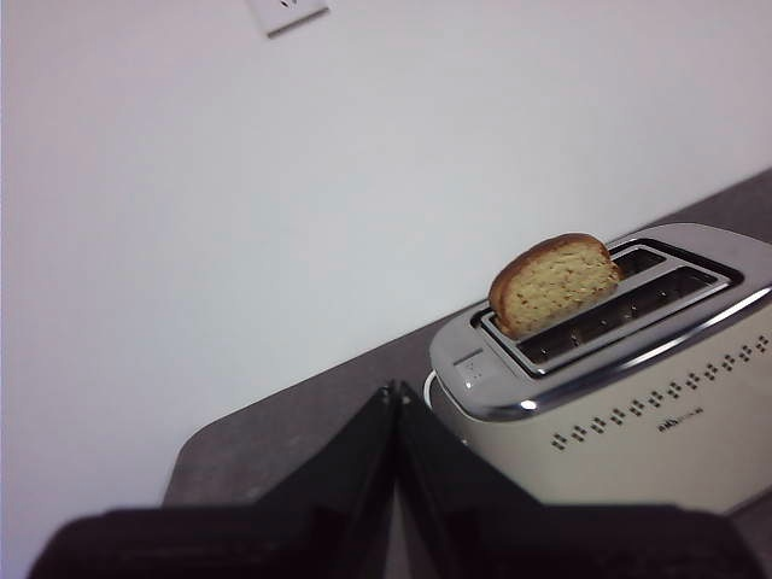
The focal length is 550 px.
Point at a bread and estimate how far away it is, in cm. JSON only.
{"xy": [567, 272], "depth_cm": 42.7}
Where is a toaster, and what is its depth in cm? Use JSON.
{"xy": [636, 401], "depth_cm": 35.0}
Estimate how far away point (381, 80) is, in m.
0.755
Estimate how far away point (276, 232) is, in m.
0.798
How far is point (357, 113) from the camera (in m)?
0.765
